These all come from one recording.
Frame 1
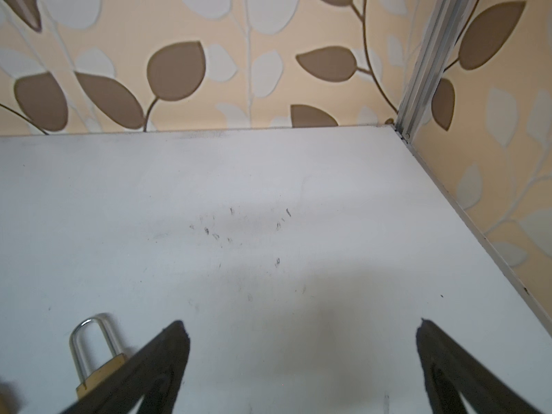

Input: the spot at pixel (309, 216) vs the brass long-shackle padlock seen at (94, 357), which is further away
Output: the spot at pixel (309, 216)
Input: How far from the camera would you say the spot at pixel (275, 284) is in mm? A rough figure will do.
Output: 233 millimeters
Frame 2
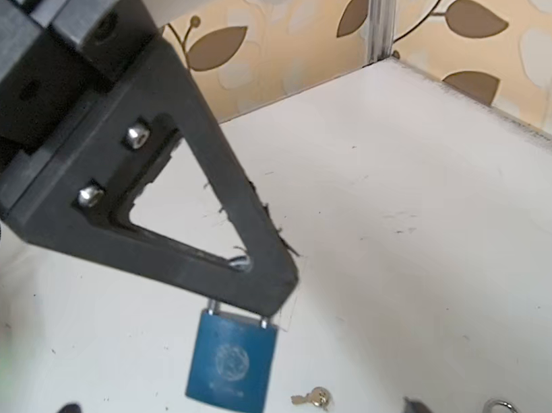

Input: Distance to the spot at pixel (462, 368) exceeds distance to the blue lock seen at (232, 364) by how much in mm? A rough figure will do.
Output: 268 millimeters
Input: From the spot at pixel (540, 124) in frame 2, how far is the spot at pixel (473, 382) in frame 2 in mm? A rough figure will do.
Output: 423 millimeters
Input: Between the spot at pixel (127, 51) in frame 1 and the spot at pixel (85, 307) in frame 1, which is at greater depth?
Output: the spot at pixel (127, 51) in frame 1
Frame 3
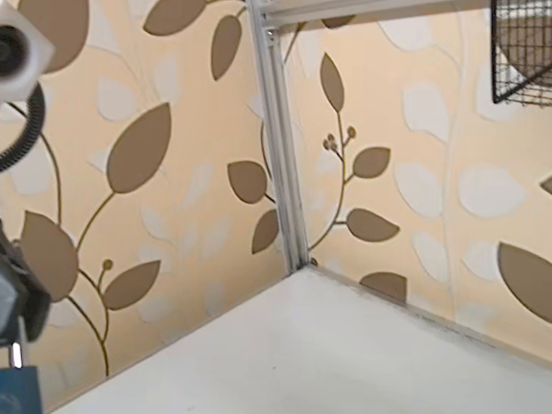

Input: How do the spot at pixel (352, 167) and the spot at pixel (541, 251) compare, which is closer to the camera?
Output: the spot at pixel (541, 251)
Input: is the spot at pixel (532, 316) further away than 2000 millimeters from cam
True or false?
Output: false
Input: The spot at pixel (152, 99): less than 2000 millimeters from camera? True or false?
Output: true
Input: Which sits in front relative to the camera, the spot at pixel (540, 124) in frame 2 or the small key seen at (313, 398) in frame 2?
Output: the small key seen at (313, 398) in frame 2
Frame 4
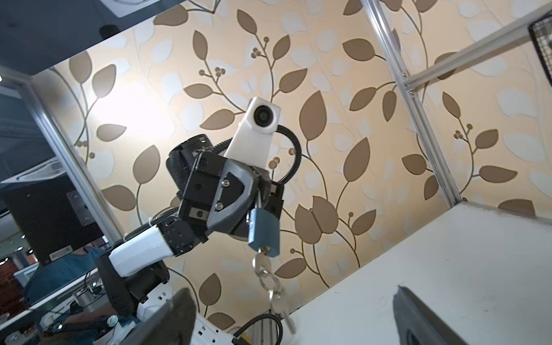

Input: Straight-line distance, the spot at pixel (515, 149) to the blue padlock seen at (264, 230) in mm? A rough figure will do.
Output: 703 millimeters
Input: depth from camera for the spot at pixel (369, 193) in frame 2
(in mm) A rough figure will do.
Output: 568 millimeters
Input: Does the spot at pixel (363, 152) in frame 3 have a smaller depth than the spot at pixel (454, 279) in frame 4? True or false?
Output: false
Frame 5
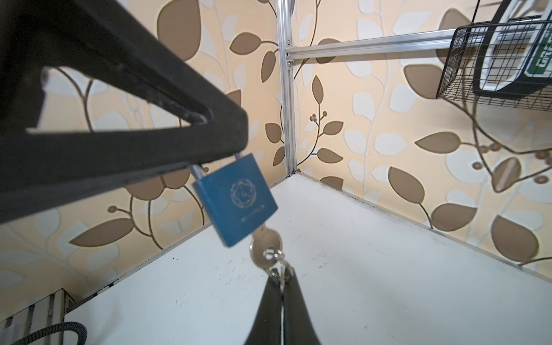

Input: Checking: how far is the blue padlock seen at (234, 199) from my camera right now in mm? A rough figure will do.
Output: 67 millimeters
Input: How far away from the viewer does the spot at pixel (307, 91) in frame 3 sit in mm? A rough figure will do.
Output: 855 millimeters
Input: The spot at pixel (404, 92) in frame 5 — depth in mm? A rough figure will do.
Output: 474 millimeters
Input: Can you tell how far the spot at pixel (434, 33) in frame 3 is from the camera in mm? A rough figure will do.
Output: 654 millimeters
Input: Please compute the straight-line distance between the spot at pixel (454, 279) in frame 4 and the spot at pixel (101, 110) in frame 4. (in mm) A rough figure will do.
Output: 1042 millimeters
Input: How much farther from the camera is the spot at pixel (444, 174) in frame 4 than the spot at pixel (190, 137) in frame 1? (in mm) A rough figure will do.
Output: 344 millimeters
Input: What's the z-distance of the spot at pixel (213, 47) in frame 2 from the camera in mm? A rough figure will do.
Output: 706 millimeters
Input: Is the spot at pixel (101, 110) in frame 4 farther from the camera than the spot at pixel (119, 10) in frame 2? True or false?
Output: true
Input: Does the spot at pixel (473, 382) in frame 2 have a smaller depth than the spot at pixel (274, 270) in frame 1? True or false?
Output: false
